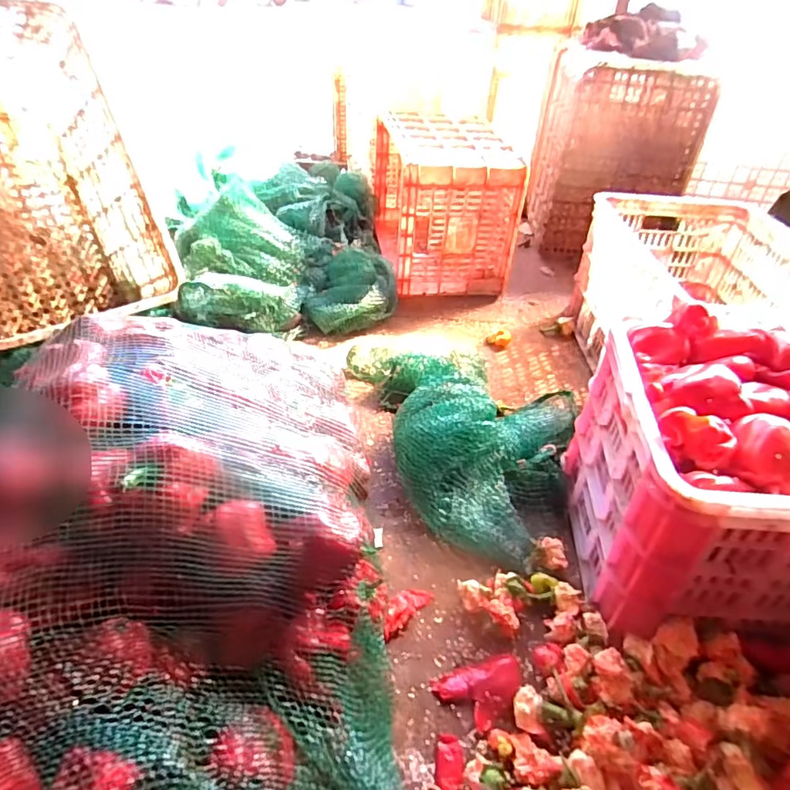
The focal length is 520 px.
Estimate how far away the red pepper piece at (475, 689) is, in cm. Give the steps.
Edge pixels: (439, 700), (518, 661)
Physical size ~ 10.2 cm
Size in the image = sqrt((518 - 439)**2 + (700 - 661)**2) = 88 px
Depth = focal length * physical size / size in the image = 520 * 10.2 / 88 = 60.3 cm
